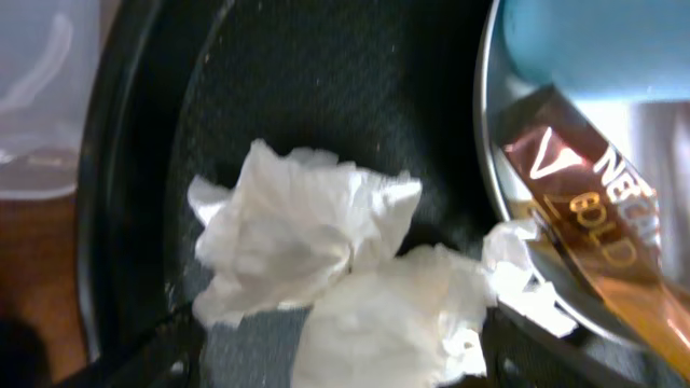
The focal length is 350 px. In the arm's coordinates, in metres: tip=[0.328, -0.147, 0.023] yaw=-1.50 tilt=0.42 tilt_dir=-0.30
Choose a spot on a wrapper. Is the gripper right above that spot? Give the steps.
Wrapper: at (595, 211)
Spot straight below the gripper: (342, 318)
Gap right in the image ≈ 0.083 m
Gap up in the image ≈ 0.028 m
Image right, in the arm's axes = (cos(yaw), sin(yaw)) = (cos(-1.50), sin(-1.50)) = (0.071, -0.997)
Image up, in the arm's axes = (-sin(yaw), cos(yaw)) = (0.997, 0.071)
Move = gap right * image right + gap up * image up = 0.083 * (0.071, -0.997) + 0.028 * (0.997, 0.071) = (0.034, -0.081) m
New position = tip + move = (0.328, -0.147) + (0.034, -0.081) = (0.362, -0.228) m
Length of the move = sqrt(0.034^2 + (-0.081)^2) = 0.088 m
Lined up (within 0.02 m)? 0.088 >= 0.02, so no
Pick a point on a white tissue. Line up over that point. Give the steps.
White tissue: at (309, 220)
Spot straight below the gripper: (342, 318)
Gap right in the image ≈ -0.009 m
Gap up in the image ≈ 0.027 m
Image right, in the arm's axes = (cos(yaw), sin(yaw)) = (cos(-1.50), sin(-1.50)) = (0.071, -0.997)
Image up, in the arm's axes = (-sin(yaw), cos(yaw)) = (0.997, 0.071)
Move = gap right * image right + gap up * image up = -0.009 * (0.071, -0.997) + 0.027 * (0.997, 0.071) = (0.026, 0.011) m
New position = tip + move = (0.328, -0.147) + (0.026, 0.011) = (0.354, -0.136) m
Length of the move = sqrt(0.026^2 + 0.011^2) = 0.028 m
Lined up already (within 0.02 m)? 0.028 >= 0.02, so no
